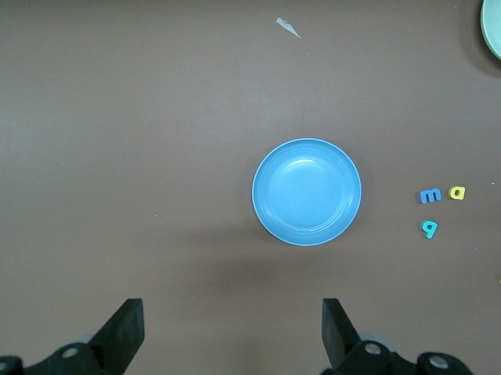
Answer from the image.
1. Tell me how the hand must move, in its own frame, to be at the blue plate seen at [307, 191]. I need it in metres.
Right: 0.111 metres / up: 0.025 metres / forward: 0.407 metres
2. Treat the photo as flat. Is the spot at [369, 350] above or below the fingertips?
Below
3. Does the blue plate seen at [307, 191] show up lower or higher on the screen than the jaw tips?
Higher
